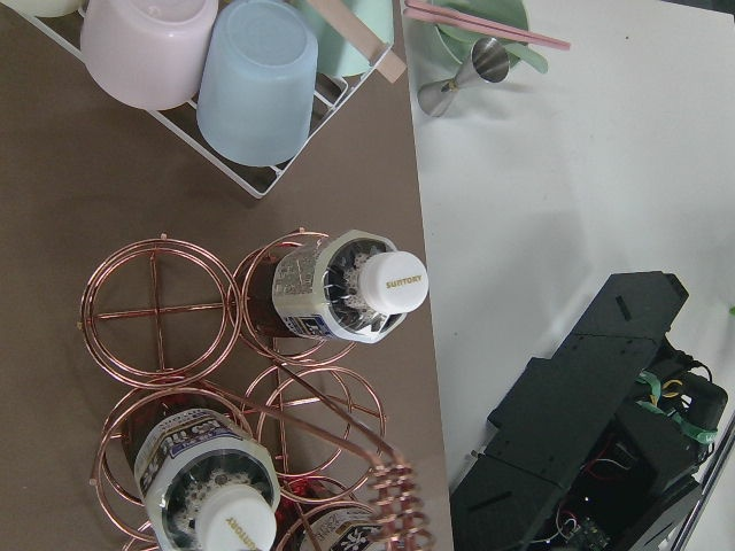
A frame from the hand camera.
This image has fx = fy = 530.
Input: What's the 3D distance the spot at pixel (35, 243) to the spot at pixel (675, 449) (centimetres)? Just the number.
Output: 58.1
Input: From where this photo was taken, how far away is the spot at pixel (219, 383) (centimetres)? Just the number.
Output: 42.4
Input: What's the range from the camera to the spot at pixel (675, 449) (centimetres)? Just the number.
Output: 51.2
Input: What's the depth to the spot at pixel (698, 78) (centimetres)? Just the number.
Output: 82.1
